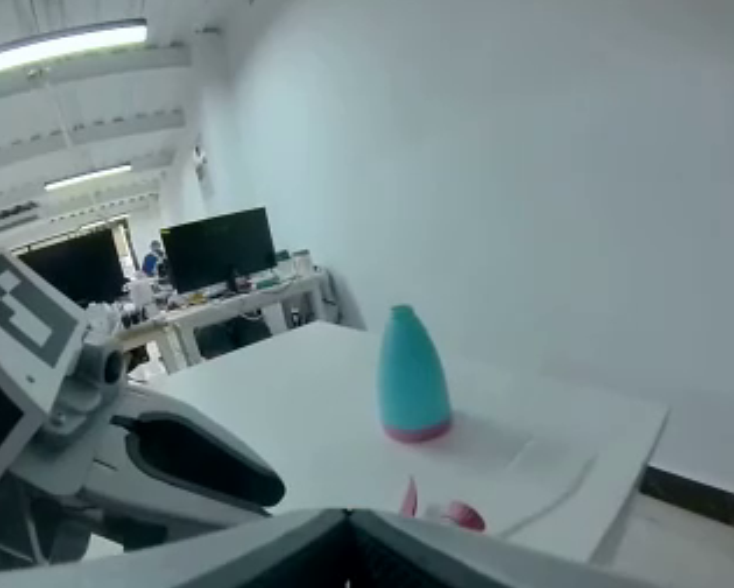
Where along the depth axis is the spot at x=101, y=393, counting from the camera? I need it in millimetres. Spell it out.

one hundred forty-eight millimetres

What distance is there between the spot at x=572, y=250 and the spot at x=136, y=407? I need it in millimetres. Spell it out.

one thousand one hundred forty-eight millimetres

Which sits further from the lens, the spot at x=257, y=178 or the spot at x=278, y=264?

the spot at x=257, y=178

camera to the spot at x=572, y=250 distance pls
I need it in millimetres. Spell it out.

one thousand eight millimetres

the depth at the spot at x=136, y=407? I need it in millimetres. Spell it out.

one hundred sixty-five millimetres

